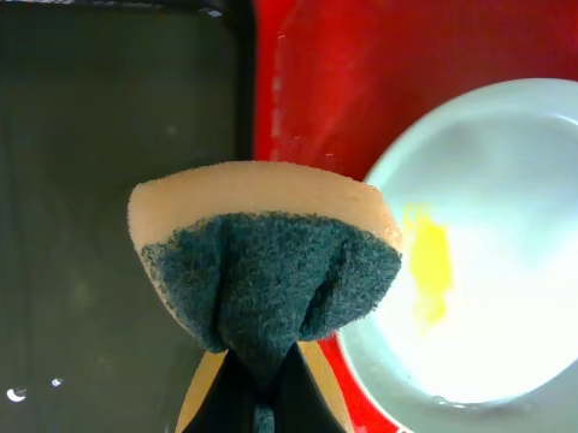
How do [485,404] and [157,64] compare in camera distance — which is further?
[485,404]

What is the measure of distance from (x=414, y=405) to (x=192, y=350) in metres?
0.121

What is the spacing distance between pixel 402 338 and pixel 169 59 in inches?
7.18

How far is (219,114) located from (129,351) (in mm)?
126

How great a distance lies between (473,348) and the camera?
21.7 cm

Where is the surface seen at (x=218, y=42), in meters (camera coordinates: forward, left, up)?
(0.179, 0.033, 0.081)

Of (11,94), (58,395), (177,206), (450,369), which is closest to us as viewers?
(177,206)

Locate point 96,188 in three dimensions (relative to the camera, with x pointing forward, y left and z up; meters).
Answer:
(0.181, 0.091, 0.014)

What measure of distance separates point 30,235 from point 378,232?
0.576 ft

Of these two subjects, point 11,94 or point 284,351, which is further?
point 11,94

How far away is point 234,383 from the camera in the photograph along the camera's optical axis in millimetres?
69

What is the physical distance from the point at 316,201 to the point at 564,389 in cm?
23.0

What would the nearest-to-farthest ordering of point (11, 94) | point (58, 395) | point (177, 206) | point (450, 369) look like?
1. point (177, 206)
2. point (11, 94)
3. point (58, 395)
4. point (450, 369)

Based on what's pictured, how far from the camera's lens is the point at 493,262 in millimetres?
213

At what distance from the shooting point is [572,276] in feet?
0.722

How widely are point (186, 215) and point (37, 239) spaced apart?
0.151 m

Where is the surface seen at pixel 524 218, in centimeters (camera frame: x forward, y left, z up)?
(21.1, -12.4, -0.1)

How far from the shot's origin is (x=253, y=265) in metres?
0.072

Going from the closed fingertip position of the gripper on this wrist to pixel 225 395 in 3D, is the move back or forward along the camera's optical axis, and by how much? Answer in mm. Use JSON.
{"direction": "back", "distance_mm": 30}

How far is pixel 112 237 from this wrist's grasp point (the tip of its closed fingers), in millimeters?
122

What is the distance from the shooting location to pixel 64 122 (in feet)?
0.574

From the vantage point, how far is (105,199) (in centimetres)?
18.2

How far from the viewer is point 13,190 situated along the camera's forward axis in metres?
0.176

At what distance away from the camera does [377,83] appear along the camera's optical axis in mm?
193

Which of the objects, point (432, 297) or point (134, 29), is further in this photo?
point (432, 297)

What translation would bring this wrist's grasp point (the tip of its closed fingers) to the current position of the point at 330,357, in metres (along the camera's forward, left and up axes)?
(0.112, -0.028, -0.041)

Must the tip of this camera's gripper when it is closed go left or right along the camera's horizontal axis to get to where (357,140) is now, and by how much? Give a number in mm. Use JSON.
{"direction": "right", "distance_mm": 40}
